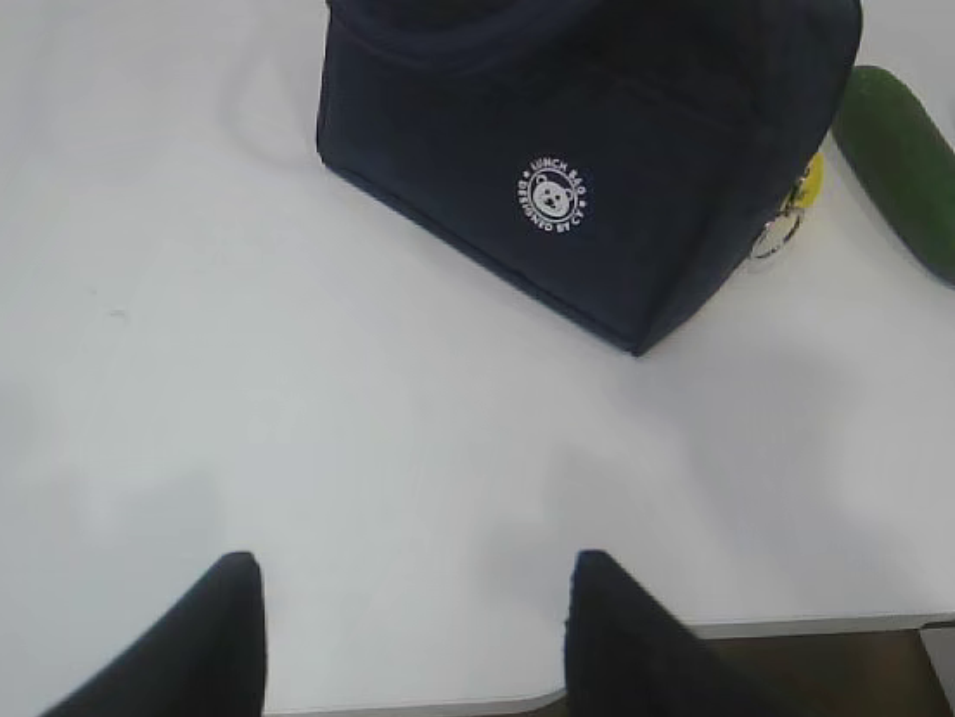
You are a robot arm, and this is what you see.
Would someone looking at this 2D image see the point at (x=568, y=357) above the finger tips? Yes.
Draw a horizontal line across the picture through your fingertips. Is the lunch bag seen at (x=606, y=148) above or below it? In the picture, the lunch bag seen at (x=606, y=148) is above the fingertips.
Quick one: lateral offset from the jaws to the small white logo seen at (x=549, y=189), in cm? 5.8 centimeters right.
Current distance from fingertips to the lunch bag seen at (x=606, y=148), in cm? I'd put it at 25.5 centimeters.
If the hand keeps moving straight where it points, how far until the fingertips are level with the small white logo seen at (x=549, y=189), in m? That'd be 0.262 meters.
